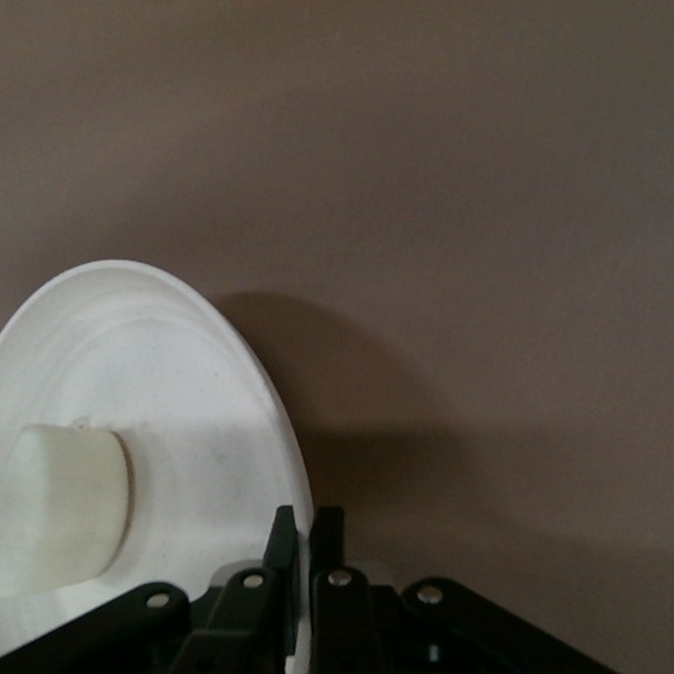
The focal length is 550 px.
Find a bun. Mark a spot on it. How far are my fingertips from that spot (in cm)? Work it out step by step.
Where the fingertips would meet: at (310, 537), depth ≈ 16.4 cm
Bun: at (55, 506), depth ≈ 19.5 cm
Ahead = object depth − fingertip depth = 19.5 − 16.4 = 3.1 cm
Right of the fingertips ≈ -9.5 cm
Down from the fingertips ≈ 0.1 cm
Distance = √(ahead² + right² + down²) = √(3.1² + (-9.5)² + 0.1²) = 10.0 cm
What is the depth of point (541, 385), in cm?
18.6
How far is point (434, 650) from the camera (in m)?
0.10
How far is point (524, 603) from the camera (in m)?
0.19
